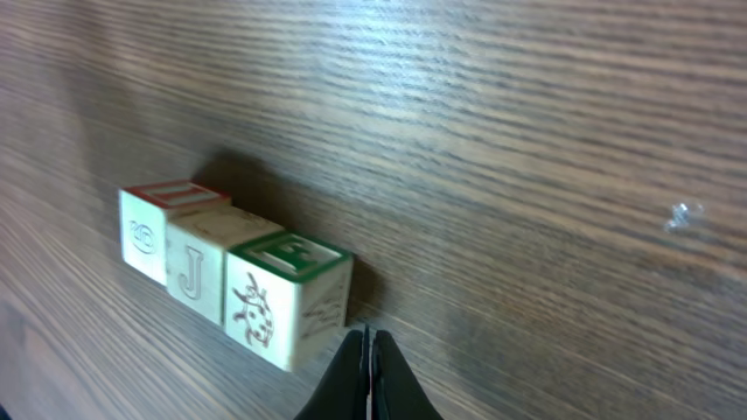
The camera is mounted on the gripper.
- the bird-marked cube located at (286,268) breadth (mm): 39
